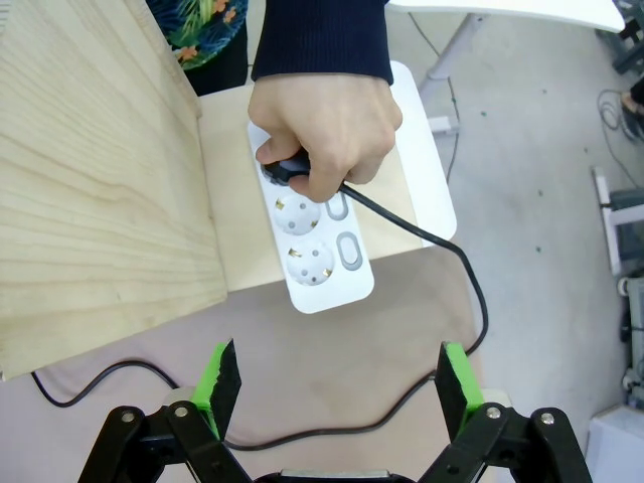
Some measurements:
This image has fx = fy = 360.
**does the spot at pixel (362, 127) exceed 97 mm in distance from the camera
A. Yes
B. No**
A

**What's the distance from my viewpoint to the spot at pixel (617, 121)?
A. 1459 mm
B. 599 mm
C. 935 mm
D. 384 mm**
A

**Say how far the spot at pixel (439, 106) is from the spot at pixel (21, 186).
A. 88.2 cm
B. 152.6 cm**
B

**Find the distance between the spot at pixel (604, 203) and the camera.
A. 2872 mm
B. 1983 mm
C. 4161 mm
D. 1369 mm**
D

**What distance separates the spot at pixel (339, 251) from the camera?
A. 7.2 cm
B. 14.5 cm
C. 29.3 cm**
C

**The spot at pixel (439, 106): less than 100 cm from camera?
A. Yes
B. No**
B

